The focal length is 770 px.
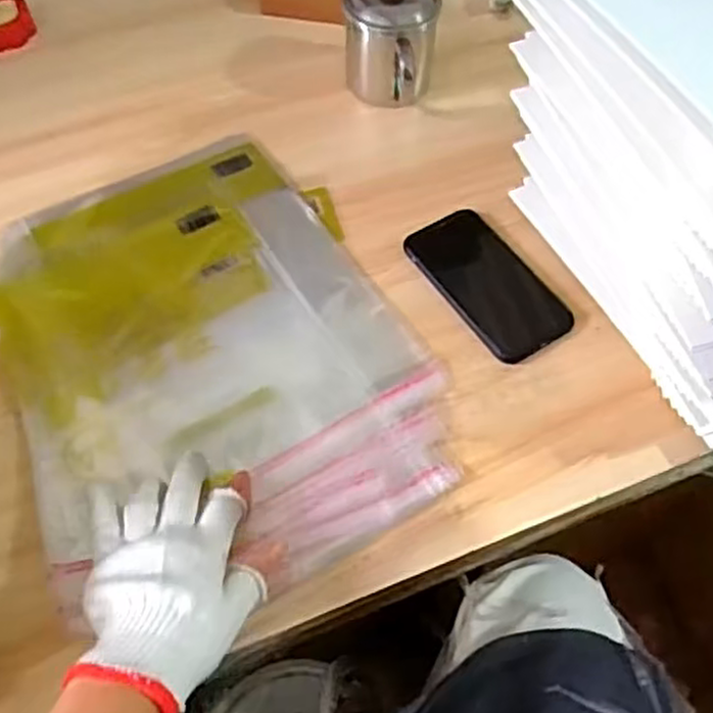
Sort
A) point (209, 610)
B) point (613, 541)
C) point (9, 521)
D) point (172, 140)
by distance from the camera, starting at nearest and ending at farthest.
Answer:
1. point (209, 610)
2. point (9, 521)
3. point (172, 140)
4. point (613, 541)

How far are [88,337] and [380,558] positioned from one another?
28.5 cm

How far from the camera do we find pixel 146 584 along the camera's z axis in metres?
0.437

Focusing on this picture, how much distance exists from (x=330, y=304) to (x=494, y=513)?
210 millimetres

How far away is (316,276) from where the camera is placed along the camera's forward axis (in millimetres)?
639

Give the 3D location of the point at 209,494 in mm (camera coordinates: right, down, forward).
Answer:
(-99, 93, 519)

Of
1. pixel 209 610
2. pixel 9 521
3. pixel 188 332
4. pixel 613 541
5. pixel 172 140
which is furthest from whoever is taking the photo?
pixel 613 541

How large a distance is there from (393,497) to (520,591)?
0.613ft

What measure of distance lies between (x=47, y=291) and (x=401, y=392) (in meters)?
0.298

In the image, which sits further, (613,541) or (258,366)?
(613,541)

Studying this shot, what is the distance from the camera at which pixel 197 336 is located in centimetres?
61.2

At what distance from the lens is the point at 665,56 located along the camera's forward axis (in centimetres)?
57.9

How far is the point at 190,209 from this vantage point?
67.5 cm

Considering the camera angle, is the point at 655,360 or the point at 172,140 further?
the point at 172,140

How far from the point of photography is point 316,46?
79.2 cm

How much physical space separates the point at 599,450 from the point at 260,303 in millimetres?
290

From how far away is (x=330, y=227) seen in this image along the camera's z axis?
673mm

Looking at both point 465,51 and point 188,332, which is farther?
point 465,51

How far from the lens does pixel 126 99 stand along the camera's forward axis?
0.765 m

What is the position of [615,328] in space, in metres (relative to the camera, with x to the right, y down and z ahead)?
(0.208, -0.023, 0.614)

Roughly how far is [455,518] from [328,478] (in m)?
0.094

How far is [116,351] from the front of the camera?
60.3 centimetres

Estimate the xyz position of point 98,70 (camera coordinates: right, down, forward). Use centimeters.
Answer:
(-25.9, -28.6, 78.0)
